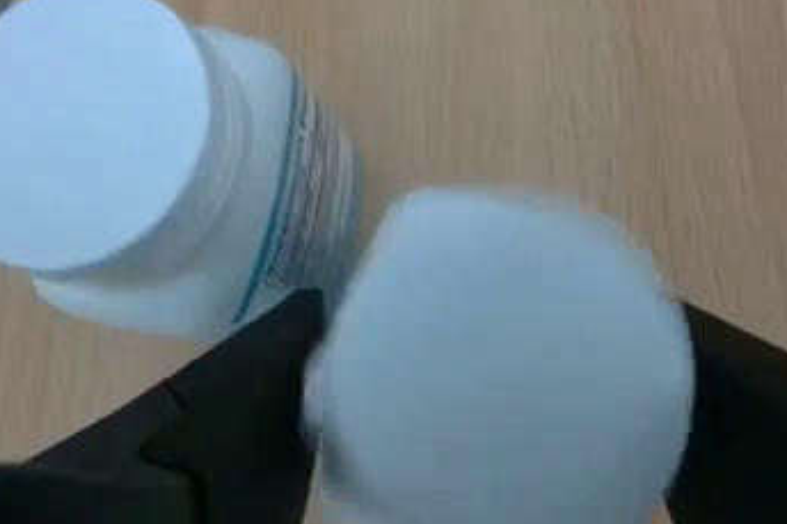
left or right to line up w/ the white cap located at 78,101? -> Left.
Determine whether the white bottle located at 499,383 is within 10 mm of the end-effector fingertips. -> No.
